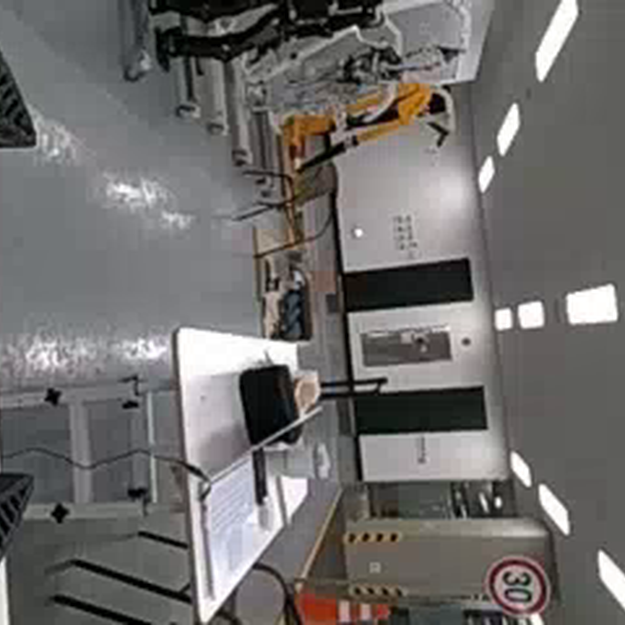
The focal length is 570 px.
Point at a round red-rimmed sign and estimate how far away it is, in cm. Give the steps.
Position in the image: (519, 592)
Opposite edges: (488, 587), (548, 587)
Apparent size = 548 - 488 = 60 px
Physical size ≈ 43.9 cm
Distance from the camera = focal length · physical size / apparent size = 570 · 43.9 / 60 = 417.1 cm
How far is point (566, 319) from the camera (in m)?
5.53
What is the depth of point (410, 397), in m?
9.45
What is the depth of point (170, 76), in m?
3.26
